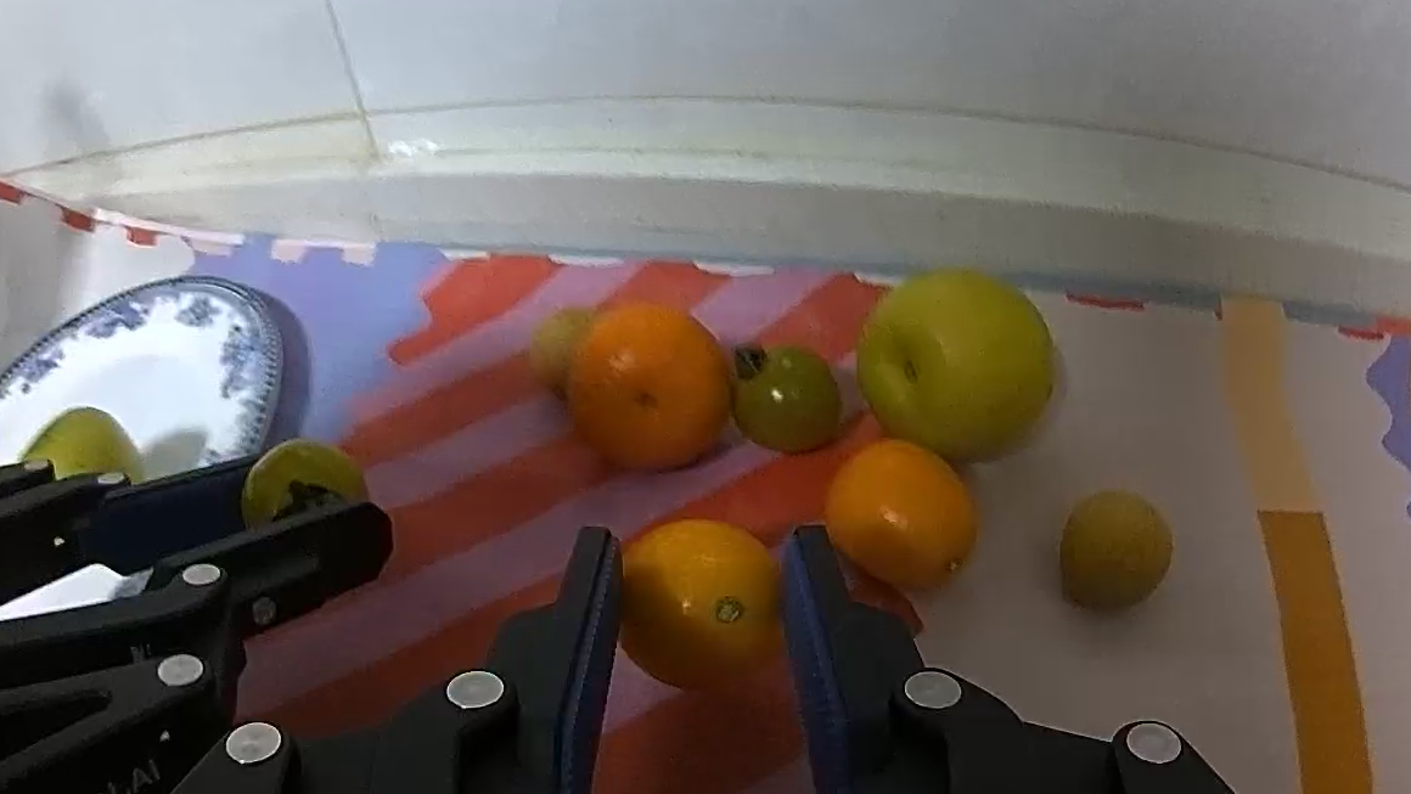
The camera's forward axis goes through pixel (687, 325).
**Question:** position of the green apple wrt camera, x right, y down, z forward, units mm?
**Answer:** (58, 3, 163)

